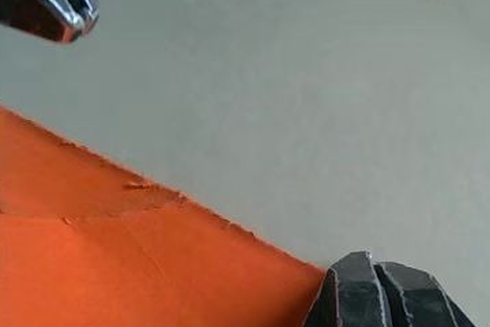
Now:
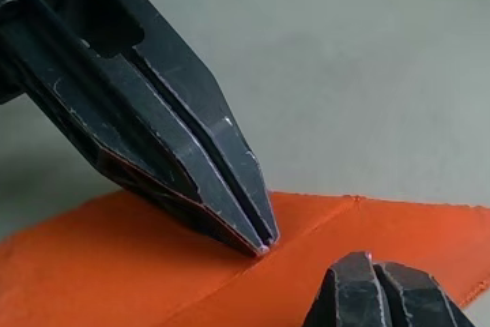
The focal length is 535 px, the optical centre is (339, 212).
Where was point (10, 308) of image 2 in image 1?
out of view
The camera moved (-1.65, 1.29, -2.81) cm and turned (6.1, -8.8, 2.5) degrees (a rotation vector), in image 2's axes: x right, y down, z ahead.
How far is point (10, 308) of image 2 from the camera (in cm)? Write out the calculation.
Match in image 1: out of view, so can't triangulate
Depth by eye ≈ 11.3 cm
